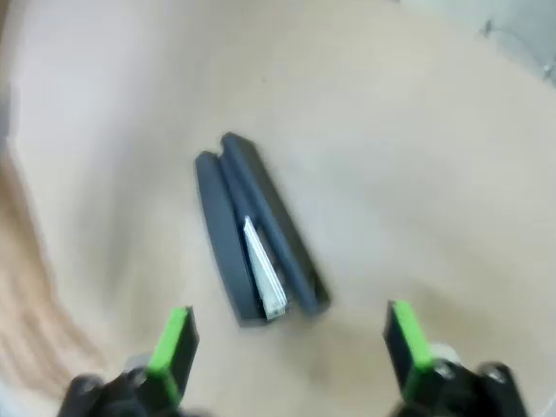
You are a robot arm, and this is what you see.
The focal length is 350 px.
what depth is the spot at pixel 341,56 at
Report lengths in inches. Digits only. 8.5
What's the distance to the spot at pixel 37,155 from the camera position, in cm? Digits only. 29.6
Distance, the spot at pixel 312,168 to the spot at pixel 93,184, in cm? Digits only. 19.0
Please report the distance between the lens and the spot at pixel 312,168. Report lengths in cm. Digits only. 22.0
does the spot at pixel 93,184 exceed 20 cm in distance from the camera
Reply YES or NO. YES
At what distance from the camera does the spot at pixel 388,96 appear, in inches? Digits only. 8.1
